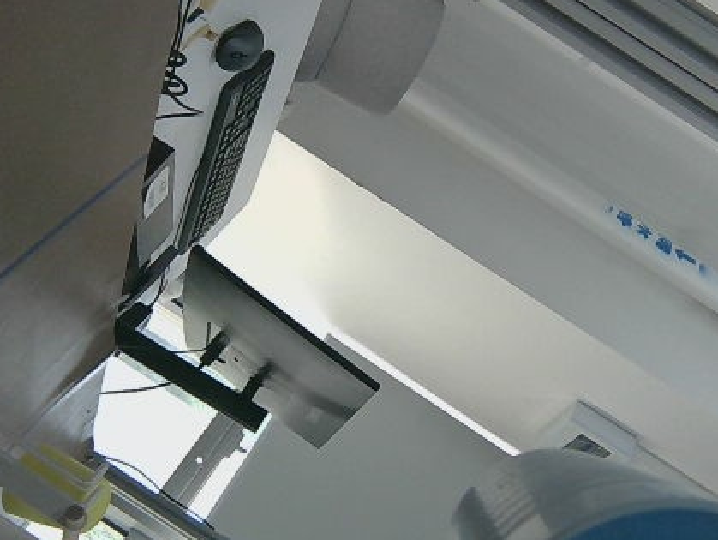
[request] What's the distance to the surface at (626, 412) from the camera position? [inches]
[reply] Close to 102.0 inches.
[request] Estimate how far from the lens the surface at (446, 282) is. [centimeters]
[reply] The depth is 256.6 centimeters.
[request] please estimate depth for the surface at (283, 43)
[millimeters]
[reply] 1374 millimeters or so.
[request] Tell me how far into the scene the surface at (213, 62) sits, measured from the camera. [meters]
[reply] That's 1.138 meters.
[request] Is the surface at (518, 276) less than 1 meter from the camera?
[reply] no
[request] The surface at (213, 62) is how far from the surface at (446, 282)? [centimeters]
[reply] Approximately 154.6 centimeters.
